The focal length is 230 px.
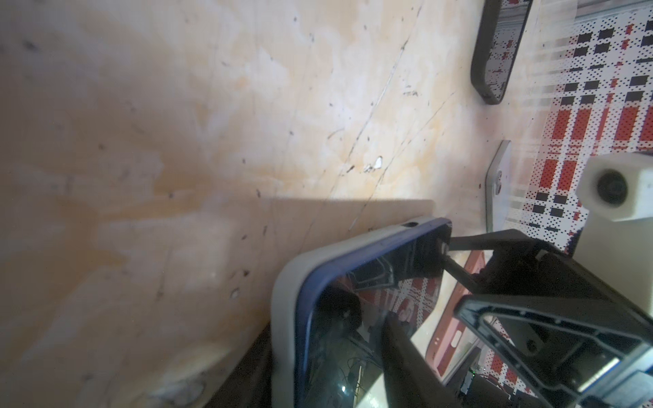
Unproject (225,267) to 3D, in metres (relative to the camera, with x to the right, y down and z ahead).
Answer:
(-0.036, 0.021, 0.078)

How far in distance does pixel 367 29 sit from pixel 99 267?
11.9 centimetres

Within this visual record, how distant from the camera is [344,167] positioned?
106mm

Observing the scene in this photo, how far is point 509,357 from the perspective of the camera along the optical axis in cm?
13.8

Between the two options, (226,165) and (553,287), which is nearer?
(226,165)

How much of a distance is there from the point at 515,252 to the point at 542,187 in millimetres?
556

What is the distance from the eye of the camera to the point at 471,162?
22.5cm

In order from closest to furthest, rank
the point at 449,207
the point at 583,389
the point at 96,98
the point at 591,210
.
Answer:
the point at 96,98 < the point at 583,389 < the point at 591,210 < the point at 449,207

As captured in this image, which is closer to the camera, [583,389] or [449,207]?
[583,389]

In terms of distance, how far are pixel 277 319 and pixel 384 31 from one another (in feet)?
0.396

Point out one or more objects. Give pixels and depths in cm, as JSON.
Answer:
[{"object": "phone case", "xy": [282, 318], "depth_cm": 7.2}]

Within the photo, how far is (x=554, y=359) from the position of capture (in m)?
0.134

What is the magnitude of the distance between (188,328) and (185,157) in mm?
51

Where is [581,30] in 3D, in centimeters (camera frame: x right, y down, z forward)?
(60.3, -38.8, 55.4)

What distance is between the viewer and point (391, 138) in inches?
4.99

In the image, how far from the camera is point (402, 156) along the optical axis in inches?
5.42

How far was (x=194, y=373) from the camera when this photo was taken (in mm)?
78

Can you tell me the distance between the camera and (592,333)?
11.8 centimetres
